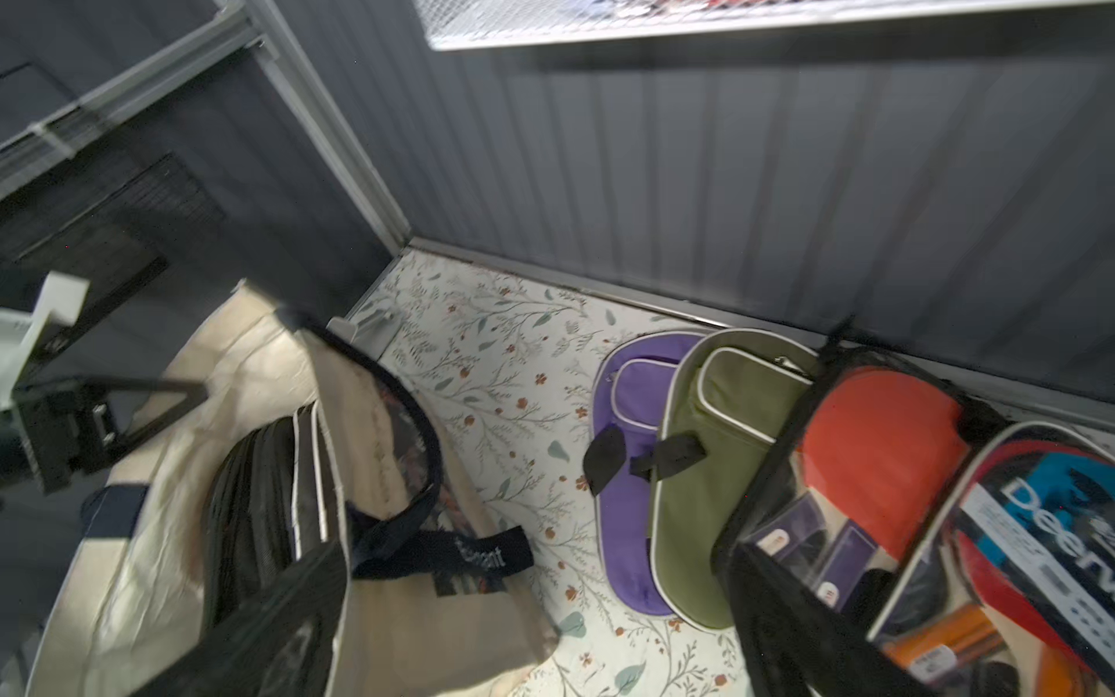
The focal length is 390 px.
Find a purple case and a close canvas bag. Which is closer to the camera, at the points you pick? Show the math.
Purple case: at (636, 371), depth ≈ 47.3 cm
Close canvas bag: at (125, 618), depth ≈ 29.3 cm
Depths: 29.3 < 47.3
Closer to the camera: close canvas bag
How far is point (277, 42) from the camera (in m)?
0.57
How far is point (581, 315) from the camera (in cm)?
57.8
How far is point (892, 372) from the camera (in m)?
0.37
